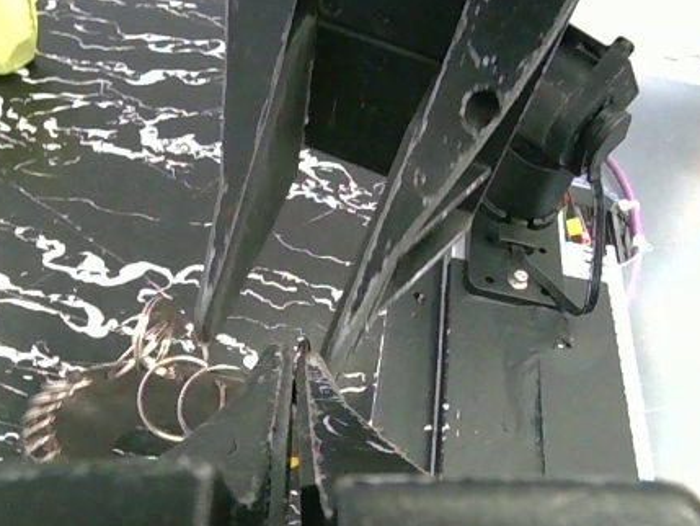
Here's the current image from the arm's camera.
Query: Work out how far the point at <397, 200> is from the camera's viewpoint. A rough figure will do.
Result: 15 cm
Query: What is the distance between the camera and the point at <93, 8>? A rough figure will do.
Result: 61 cm
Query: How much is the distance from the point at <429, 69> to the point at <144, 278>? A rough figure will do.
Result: 30 cm
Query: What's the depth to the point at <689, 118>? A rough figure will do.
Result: 66 cm
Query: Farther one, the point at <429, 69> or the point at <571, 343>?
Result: the point at <571, 343>
